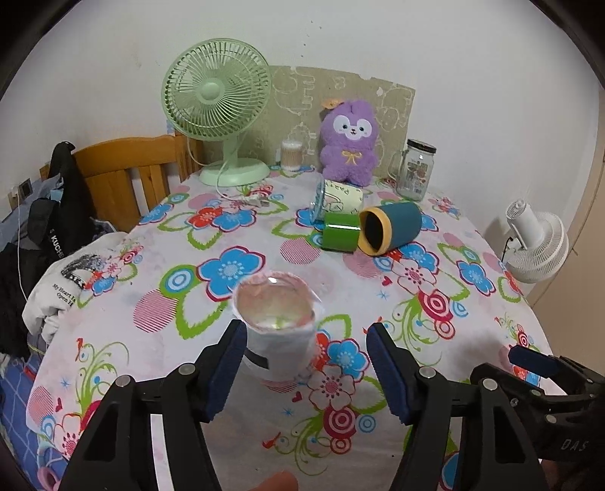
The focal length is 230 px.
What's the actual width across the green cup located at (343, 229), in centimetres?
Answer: I'd estimate 4.7cm.
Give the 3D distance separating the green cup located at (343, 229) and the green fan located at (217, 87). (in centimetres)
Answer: 32.9cm
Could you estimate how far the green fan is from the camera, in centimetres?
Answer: The camera is 29.6cm from the green fan.
